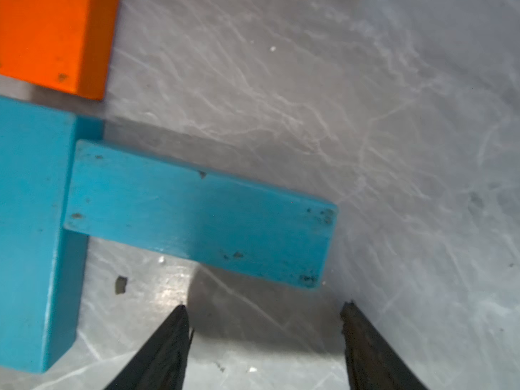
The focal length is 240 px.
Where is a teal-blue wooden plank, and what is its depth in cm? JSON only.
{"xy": [180, 209], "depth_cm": 8.1}
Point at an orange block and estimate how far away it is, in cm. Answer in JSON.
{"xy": [54, 10], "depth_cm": 7.5}
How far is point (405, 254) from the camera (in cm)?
9.7
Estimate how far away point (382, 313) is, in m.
0.100
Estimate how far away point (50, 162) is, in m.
0.079
